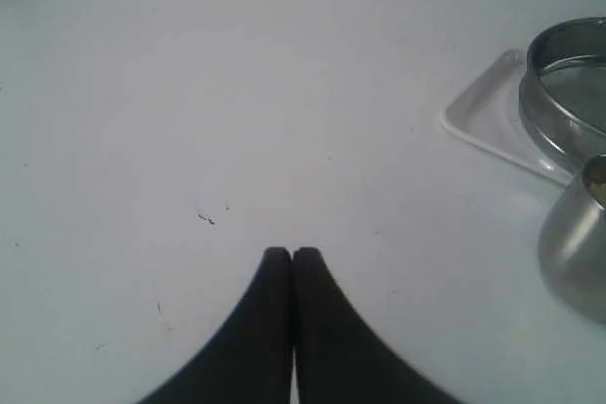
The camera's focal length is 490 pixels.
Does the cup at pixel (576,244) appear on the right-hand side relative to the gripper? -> yes
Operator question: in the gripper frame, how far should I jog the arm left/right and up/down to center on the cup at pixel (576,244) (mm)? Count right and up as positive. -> 159, -72
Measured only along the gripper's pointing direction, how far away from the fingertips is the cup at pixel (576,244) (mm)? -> 138
